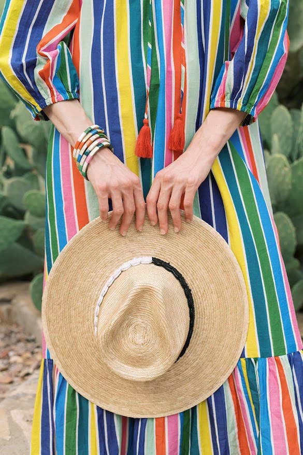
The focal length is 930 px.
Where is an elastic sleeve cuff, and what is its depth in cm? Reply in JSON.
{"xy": [49, 101], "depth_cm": 159.8}
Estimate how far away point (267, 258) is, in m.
1.611
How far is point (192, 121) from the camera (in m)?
1.623
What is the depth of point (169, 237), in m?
1.617
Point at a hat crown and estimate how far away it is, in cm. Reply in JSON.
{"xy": [142, 323], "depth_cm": 160.5}
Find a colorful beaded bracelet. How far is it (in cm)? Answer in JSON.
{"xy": [89, 147], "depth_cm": 157.5}
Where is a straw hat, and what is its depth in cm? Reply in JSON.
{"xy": [146, 316], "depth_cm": 160.1}
